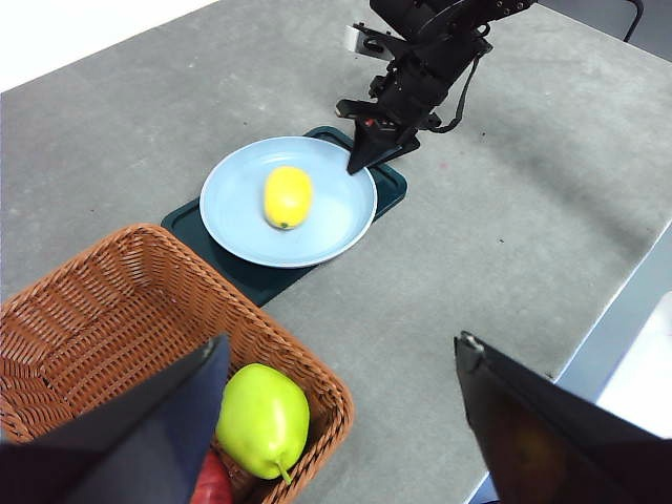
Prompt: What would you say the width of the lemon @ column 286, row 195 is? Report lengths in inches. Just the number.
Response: 2.2

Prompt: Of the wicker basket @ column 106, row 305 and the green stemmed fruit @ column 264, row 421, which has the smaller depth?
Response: green stemmed fruit

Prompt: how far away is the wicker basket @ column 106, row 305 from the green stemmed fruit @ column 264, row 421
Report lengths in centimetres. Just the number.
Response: 23.1

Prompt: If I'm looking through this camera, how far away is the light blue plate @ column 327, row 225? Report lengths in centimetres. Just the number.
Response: 55.7

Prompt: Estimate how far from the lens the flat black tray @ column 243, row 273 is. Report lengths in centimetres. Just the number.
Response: 51.6

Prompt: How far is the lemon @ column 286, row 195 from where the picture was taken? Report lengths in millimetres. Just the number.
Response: 521

